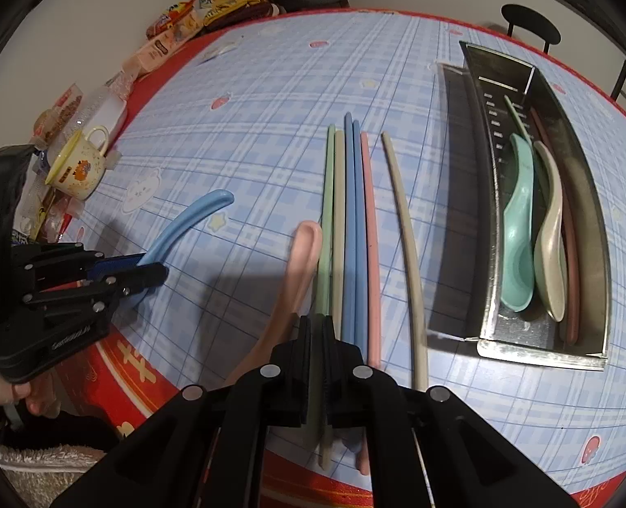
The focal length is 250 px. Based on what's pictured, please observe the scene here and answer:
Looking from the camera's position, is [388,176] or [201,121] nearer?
[388,176]

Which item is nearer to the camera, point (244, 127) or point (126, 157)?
point (244, 127)

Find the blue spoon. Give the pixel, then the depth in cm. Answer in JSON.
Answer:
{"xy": [185, 223], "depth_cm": 17.7}

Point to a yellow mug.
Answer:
[76,166]

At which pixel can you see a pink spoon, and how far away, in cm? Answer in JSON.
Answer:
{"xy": [304, 252], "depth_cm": 14.8}

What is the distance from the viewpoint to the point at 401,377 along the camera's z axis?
11.6 centimetres

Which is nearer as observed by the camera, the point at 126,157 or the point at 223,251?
the point at 223,251

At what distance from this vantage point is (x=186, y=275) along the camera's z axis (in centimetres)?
17.0

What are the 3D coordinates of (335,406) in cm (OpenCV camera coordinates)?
(0.7, 4.6, 6.6)

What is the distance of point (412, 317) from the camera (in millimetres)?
125

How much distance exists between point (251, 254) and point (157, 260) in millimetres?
82

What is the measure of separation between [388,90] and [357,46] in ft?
0.399

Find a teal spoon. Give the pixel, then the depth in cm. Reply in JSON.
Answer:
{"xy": [519, 239], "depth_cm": 11.2}

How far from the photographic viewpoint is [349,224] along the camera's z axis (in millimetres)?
145

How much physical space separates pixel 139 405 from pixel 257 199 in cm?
19.7

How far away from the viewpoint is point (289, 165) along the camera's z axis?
0.595 ft

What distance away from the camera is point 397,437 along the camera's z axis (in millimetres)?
48

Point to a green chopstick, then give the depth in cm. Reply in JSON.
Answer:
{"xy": [326, 215], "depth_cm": 15.4}

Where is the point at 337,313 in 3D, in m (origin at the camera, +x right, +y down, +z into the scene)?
(0.013, 0.032, 0.133)

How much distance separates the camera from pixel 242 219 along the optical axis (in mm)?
174

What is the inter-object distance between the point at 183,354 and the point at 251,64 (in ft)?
1.188

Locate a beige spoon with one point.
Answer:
[551, 239]

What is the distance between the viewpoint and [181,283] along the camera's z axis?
0.168 meters
